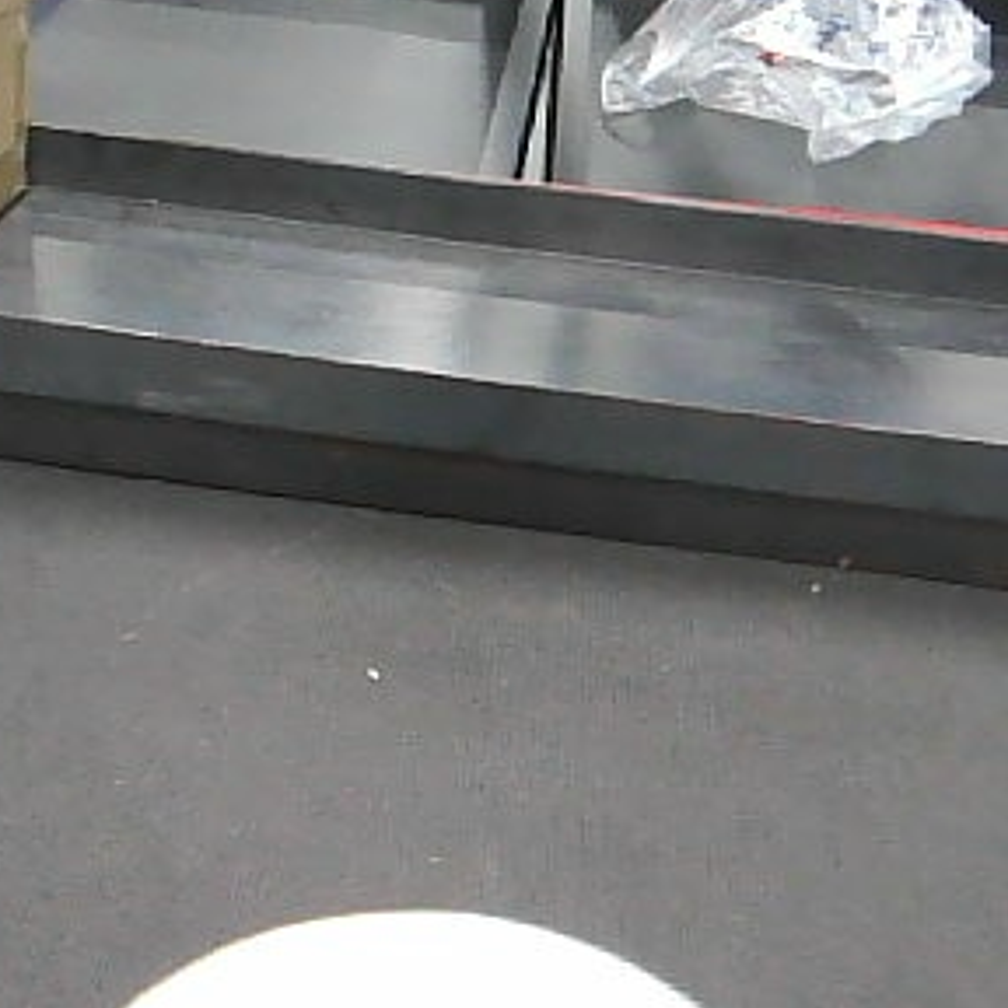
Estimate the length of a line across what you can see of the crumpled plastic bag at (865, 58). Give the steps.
Real size ≈ 28.5 cm
Endpoints: (656, 10), (987, 86)
Size in the image = √((987 − 656)² + (86 − 10)²) = 340 px
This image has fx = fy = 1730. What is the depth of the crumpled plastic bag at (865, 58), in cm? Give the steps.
Depth = focal length × real size ÷ size in the image = 1730 × 28.5 ÷ 340 = 145.0 cm
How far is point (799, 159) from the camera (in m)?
1.45
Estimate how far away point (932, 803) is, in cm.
70.3
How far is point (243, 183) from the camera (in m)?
1.01
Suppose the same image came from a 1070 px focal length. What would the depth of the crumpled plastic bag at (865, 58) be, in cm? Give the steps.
Depth = focal length × real size ÷ size in the image = 1070 × 28.5 ÷ 340 = 89.7 cm
